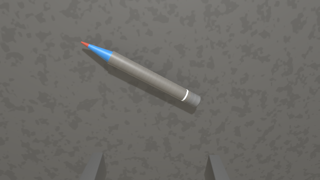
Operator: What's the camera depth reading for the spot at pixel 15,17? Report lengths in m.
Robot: approximately 0.137 m
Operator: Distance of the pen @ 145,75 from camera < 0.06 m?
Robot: nope
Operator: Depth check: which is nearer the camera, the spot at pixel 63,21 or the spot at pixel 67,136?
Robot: the spot at pixel 63,21
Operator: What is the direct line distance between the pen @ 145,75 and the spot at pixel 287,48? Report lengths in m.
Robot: approximately 0.118 m
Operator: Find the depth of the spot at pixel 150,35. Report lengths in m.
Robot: approximately 0.148 m
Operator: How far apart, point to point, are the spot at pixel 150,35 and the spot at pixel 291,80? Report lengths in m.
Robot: approximately 0.127 m
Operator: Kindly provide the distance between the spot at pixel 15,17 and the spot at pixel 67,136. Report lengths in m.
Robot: approximately 0.099 m
